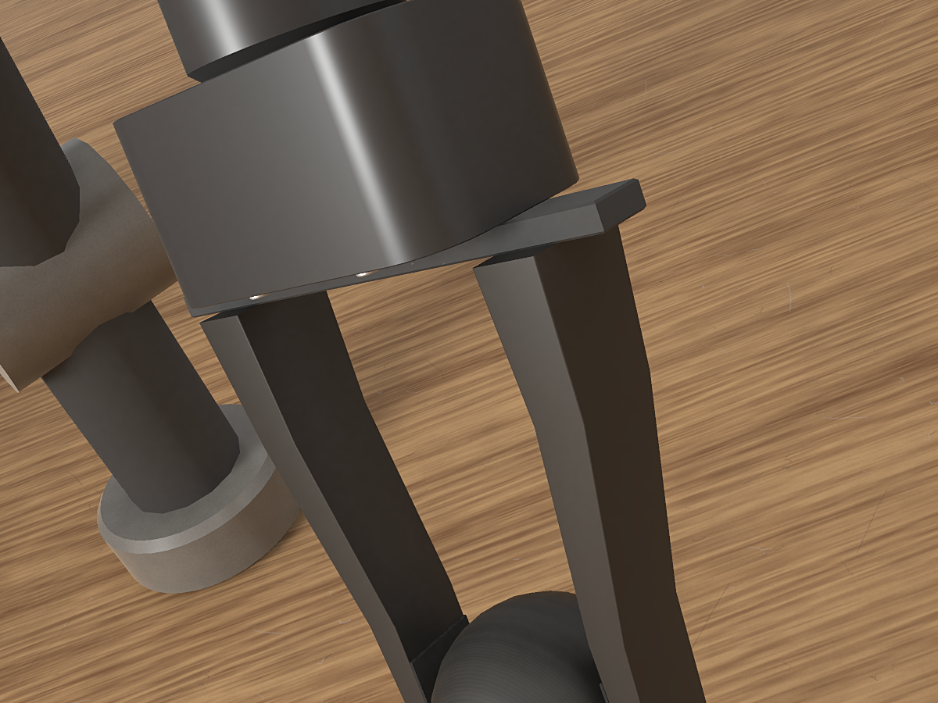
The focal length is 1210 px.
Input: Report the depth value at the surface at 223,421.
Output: 54.4 cm
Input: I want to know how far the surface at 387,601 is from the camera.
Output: 28.9 cm
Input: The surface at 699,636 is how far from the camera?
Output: 42.6 cm
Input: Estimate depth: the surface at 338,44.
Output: 20.6 cm
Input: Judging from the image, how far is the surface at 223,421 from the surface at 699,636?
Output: 23.5 cm
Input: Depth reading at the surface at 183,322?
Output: 73.5 cm
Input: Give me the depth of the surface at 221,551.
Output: 52.4 cm
